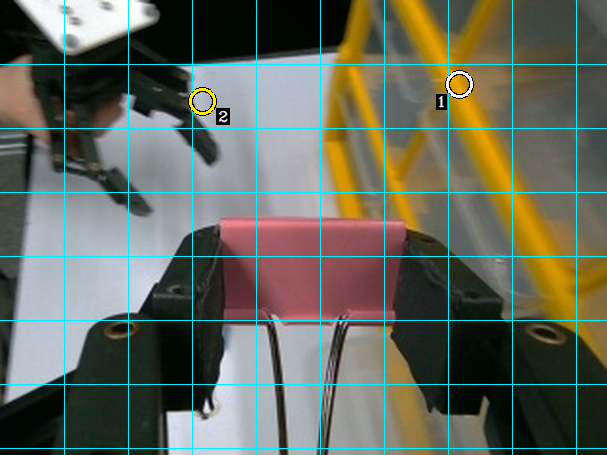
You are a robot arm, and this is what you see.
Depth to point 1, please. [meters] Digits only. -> 0.218
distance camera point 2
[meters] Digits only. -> 0.484
